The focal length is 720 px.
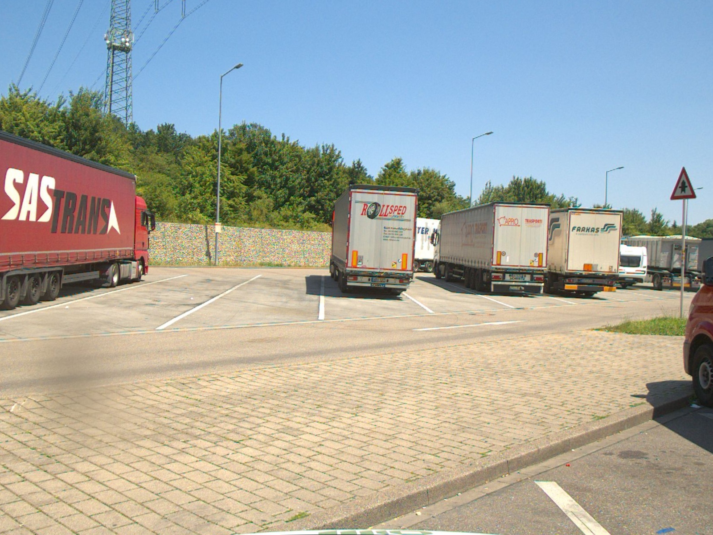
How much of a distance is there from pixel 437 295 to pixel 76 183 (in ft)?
49.8

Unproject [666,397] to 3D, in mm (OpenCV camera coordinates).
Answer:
(3434, 1370, 8074)

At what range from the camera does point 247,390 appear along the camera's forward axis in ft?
24.8

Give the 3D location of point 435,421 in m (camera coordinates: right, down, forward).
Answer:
(0.71, 1.32, 6.52)

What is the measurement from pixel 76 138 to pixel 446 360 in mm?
38764

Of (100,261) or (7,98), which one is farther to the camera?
(7,98)

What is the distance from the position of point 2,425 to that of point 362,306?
57.9 feet

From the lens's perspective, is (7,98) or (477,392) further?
(7,98)

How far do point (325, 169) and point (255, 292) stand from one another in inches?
1358

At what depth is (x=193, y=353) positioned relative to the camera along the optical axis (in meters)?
11.3

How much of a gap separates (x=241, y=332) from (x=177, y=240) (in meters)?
32.8

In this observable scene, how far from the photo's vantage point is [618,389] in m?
8.45

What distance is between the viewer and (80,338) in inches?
527

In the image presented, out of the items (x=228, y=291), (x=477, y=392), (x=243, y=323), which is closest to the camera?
(x=477, y=392)

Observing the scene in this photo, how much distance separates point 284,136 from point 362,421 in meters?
54.5

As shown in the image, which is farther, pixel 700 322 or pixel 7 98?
pixel 7 98

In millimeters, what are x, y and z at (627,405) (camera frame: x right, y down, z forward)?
(2843, 1380, 7638)

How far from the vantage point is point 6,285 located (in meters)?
16.7

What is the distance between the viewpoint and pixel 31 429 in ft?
18.6

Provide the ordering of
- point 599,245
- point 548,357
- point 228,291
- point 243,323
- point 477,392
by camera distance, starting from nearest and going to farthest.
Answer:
point 477,392, point 548,357, point 243,323, point 228,291, point 599,245

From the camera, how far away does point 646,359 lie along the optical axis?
11135mm

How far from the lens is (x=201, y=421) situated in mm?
6247

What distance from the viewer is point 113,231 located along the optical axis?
2505 centimetres
